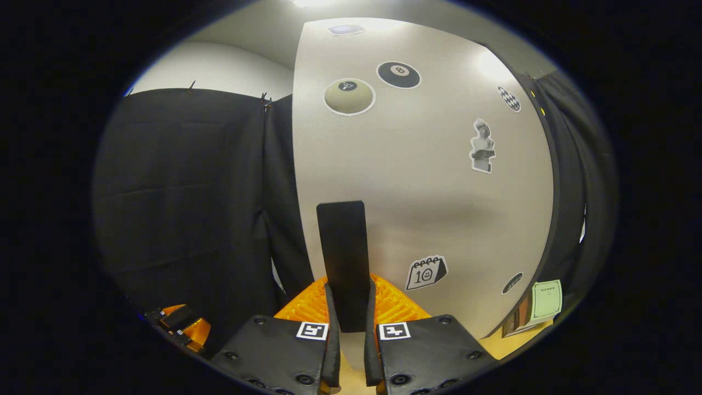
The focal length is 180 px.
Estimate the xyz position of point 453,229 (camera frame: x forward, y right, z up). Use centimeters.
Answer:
(13.6, 9.1, -2.8)

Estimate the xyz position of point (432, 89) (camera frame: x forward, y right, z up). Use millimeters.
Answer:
(125, 79, 126)

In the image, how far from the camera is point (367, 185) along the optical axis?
13.7 centimetres

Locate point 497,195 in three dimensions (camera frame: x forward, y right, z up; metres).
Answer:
(0.124, 0.139, 0.007)

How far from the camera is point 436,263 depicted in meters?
0.140

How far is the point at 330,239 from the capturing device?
0.108 metres

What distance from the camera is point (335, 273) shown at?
0.356 ft

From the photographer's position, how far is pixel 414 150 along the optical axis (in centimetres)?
13.1

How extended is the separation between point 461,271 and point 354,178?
0.489 ft

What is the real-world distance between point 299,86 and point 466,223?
224 millimetres

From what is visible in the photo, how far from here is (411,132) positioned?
0.426ft

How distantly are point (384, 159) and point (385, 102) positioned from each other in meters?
0.063

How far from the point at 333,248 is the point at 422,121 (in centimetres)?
13.6

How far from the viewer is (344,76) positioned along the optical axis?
134 millimetres

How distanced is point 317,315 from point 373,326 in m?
0.032

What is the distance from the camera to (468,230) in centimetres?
13.6

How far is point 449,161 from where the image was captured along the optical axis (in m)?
0.130

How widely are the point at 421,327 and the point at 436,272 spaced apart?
100 millimetres
